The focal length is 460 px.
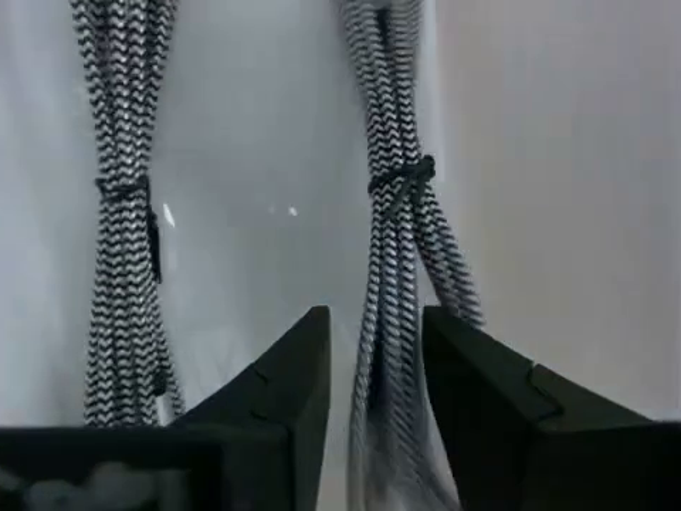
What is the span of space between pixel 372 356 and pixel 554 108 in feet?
0.37

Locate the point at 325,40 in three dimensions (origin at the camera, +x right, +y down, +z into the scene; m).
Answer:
(-0.004, -0.062, 0.134)

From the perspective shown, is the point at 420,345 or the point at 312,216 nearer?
the point at 420,345

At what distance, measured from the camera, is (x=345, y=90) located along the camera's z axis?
13.7cm

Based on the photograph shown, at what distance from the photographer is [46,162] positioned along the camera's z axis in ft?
0.41

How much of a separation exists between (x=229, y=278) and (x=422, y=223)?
0.203 ft

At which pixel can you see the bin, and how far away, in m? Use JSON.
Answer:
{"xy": [558, 213], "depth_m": 0.162}

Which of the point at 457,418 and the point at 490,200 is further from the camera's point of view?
the point at 490,200

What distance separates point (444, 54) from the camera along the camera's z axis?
14.4 centimetres

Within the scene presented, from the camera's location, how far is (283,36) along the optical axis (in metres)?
0.13

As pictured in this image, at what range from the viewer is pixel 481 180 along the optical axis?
0.15m

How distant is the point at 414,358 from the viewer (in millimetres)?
101

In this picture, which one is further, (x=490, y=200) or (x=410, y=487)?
(x=490, y=200)

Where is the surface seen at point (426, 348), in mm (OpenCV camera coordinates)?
(19, 20, 101)

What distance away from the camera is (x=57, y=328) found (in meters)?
0.13

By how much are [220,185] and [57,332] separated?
6.3 cm

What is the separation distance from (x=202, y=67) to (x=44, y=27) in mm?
40

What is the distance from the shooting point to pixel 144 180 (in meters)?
0.11
